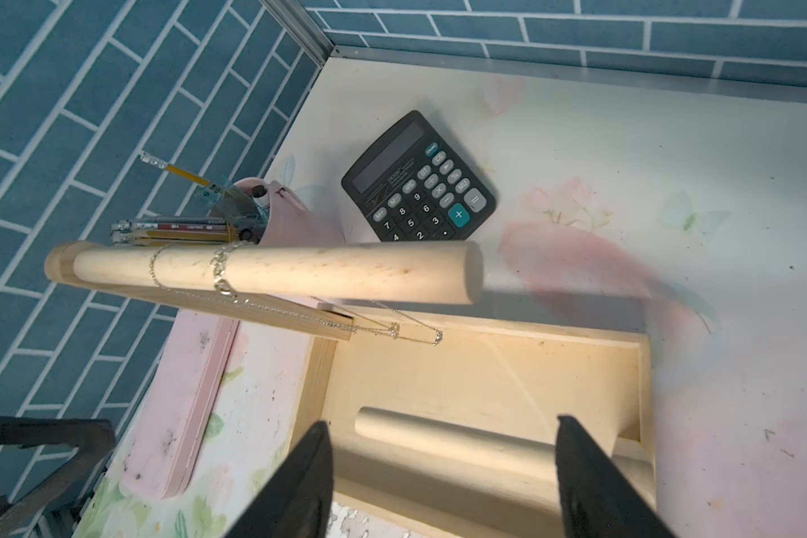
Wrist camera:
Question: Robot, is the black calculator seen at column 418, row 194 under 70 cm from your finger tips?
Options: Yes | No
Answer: Yes

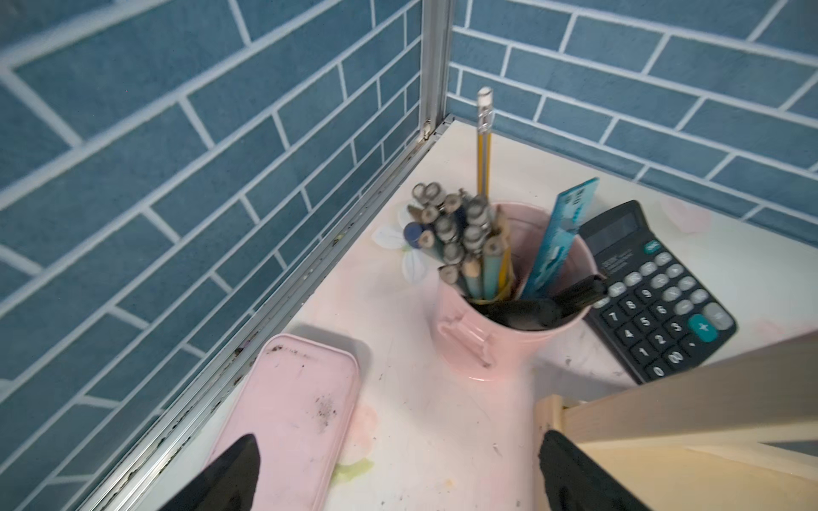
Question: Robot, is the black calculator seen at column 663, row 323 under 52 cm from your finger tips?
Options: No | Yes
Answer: Yes

